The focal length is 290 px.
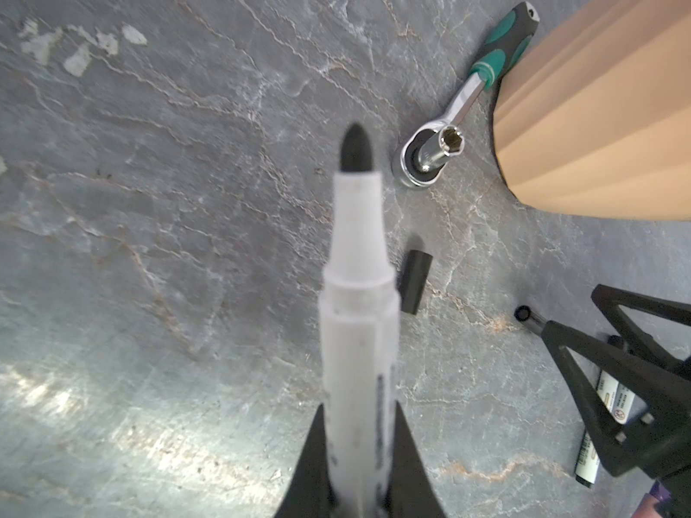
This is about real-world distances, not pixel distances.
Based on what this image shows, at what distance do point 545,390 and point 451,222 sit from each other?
0.175 m

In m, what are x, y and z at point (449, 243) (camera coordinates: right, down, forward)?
(0.069, -0.010, 0.191)

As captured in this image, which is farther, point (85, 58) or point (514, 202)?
point (514, 202)

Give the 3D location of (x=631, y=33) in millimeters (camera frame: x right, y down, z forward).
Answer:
(124, -92, 122)

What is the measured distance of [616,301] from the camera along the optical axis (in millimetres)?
205

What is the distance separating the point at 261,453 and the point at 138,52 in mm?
171

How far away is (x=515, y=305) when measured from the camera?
0.224 m

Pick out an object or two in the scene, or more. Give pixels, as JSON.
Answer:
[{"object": "white pen", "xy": [358, 314]}]

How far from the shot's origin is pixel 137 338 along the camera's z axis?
0.120 metres

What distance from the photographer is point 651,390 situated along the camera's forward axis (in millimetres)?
139

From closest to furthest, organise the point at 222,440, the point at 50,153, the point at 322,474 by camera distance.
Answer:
the point at 322,474, the point at 50,153, the point at 222,440

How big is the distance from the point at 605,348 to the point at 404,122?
0.544 ft

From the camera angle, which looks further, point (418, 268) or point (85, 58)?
point (418, 268)

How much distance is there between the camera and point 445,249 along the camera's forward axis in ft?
0.620

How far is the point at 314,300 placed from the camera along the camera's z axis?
0.498 feet

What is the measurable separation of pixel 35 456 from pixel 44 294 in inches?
2.17

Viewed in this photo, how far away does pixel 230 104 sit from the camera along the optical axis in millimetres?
130

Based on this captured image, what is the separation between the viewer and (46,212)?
106mm
